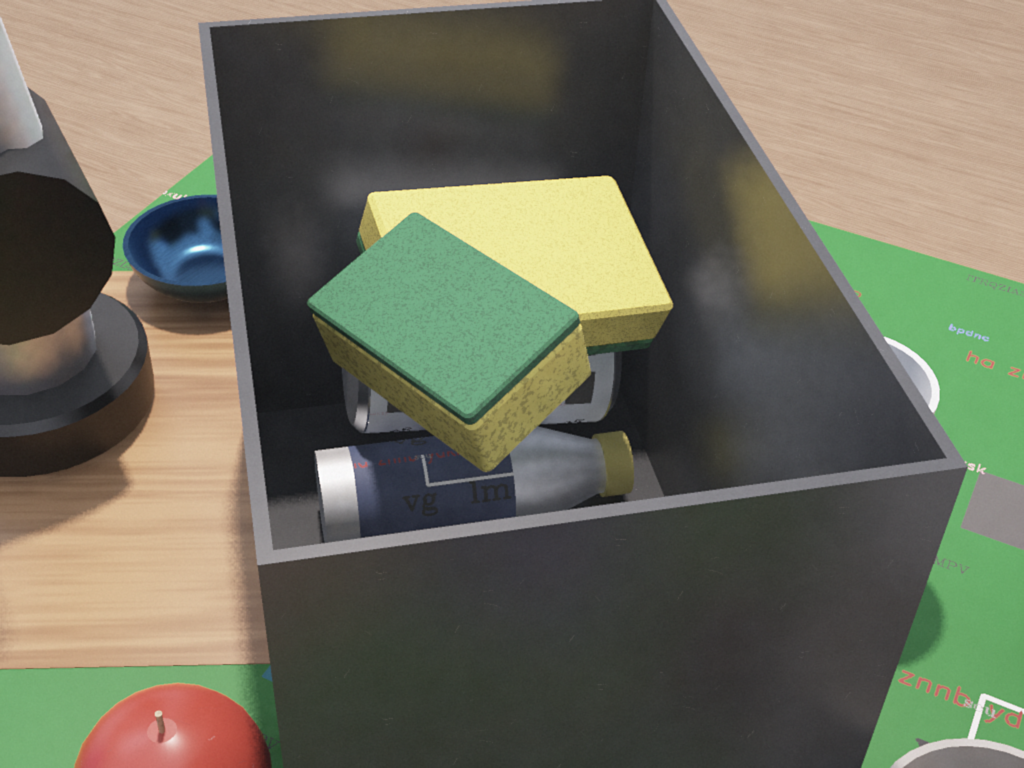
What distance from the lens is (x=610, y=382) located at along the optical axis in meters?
0.64

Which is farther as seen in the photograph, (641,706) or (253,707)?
(253,707)

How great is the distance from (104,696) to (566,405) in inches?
9.38

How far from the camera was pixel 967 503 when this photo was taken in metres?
0.69

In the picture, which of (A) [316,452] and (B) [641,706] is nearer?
(B) [641,706]

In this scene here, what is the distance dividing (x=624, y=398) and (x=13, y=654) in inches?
12.77

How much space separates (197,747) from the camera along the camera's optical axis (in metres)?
0.50

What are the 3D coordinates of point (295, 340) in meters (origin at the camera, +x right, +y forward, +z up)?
(-0.107, 0.695, 0.022)

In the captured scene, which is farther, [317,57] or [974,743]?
[317,57]

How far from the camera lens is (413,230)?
514 millimetres

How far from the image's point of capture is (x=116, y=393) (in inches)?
26.97

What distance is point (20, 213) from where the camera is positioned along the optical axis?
1.969 feet

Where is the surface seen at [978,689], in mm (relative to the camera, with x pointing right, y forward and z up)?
(203, 611, -133)

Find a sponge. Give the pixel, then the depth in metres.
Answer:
(452, 339), 0.480 metres

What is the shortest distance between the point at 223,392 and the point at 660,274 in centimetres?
24.3

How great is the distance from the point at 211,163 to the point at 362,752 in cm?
55.7

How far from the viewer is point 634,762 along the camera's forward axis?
1.519ft

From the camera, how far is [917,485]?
39.8 centimetres
